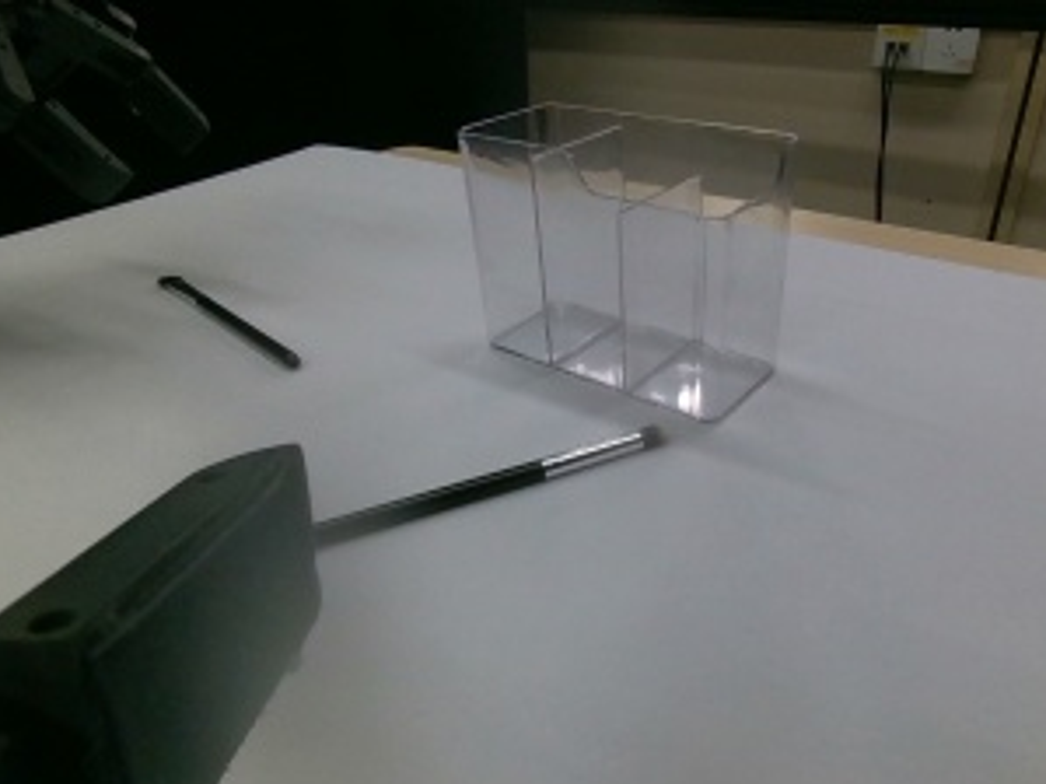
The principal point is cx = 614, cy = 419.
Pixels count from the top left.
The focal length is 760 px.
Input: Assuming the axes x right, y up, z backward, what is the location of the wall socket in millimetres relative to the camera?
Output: (556, 634, -1292)
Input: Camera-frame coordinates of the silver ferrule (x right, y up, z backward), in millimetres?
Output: (5, -11, -289)
